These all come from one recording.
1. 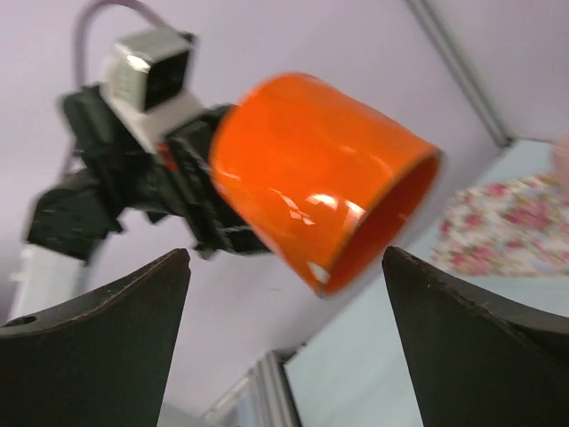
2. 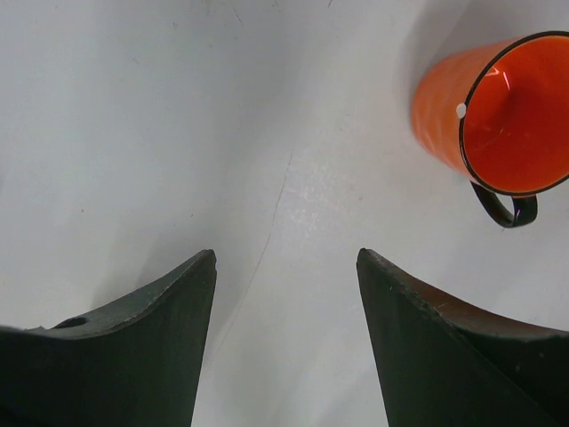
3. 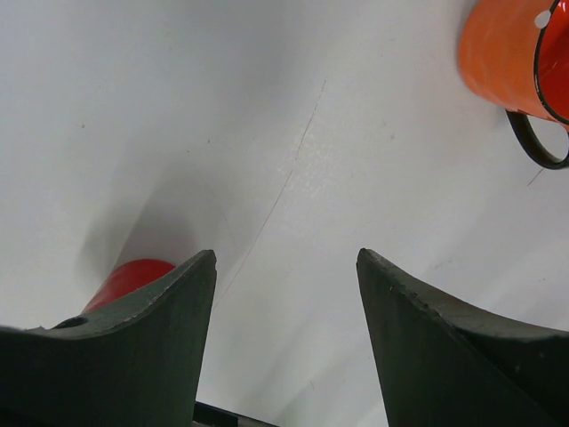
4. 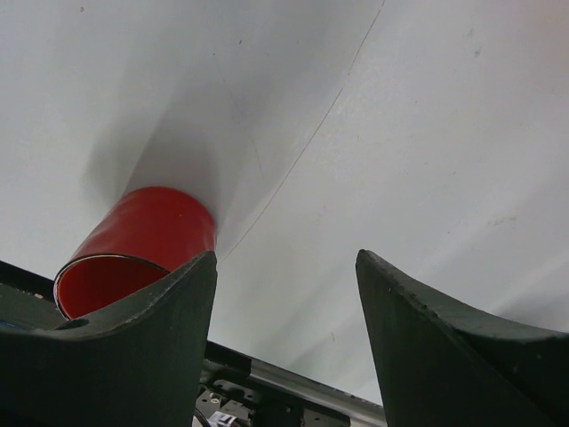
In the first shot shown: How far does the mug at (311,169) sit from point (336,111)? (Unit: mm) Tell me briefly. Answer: About 29 millimetres apart.
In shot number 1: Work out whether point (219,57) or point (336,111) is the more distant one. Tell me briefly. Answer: point (219,57)
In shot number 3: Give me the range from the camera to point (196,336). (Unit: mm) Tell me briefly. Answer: It's about 118 millimetres away.
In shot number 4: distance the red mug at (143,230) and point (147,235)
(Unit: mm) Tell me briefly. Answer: It's about 5 millimetres.
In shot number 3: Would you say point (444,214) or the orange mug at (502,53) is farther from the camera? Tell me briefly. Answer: It would be point (444,214).
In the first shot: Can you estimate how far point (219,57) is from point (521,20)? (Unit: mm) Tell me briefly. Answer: Around 482 millimetres, point to point.
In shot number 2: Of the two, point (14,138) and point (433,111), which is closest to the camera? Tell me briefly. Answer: Point (433,111), it seems.
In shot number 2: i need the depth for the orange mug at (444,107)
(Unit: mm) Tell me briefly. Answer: 209 millimetres, roughly.
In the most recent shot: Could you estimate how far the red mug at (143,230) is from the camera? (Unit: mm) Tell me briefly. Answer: Maybe 209 millimetres.
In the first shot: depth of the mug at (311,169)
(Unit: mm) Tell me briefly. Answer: It's about 142 millimetres away.
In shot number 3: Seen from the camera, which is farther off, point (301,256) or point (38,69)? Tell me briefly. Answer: Point (301,256) lies farther out.
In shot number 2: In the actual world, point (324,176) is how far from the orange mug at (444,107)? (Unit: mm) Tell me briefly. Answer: Estimated: 106 millimetres.
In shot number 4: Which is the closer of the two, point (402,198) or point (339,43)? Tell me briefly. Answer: Point (339,43), it seems.
